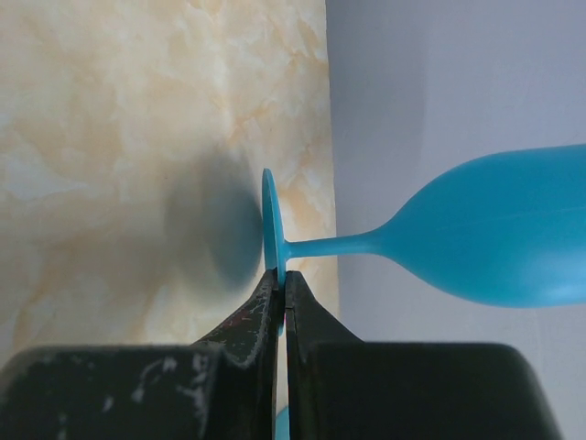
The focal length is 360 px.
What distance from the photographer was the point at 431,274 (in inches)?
6.60

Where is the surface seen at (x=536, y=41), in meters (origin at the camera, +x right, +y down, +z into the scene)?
(0.163, -0.122, 0.238)

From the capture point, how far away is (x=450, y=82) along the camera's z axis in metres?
0.272

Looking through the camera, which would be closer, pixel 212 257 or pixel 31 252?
pixel 31 252

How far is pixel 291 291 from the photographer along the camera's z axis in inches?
4.49

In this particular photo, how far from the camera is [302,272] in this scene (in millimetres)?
254

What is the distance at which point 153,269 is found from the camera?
0.138m

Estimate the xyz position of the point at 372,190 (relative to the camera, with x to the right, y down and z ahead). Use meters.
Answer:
(0.074, -0.031, 0.335)

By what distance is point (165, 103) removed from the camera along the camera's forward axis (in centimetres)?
13.5

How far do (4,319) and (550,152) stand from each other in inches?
8.67

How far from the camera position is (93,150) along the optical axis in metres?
0.113

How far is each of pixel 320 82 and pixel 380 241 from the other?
132 mm

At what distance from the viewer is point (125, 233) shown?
0.126 meters

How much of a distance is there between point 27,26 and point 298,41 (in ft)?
0.500

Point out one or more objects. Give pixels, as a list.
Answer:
- blue wine glass [494, 229]

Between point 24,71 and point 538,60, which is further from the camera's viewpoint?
point 538,60

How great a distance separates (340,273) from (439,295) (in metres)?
0.101

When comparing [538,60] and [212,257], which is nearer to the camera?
[212,257]
